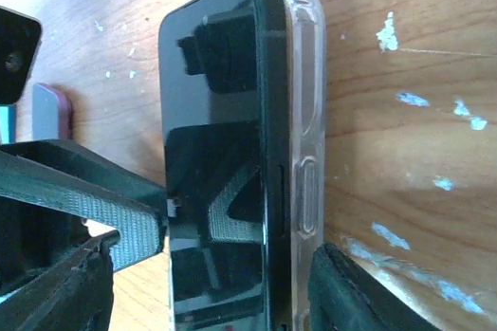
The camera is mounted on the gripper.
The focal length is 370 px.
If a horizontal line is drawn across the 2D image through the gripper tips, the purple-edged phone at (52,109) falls above it.
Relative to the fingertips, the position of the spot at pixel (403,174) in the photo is higher.
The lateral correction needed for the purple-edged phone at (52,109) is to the left.
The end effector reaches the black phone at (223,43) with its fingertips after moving 0.2 cm to the right, 4.8 cm up and 2.9 cm forward.
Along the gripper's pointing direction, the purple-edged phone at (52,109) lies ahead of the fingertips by 17.1 cm.
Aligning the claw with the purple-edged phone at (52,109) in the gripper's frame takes 11.5 cm to the left and 3.8 cm down.
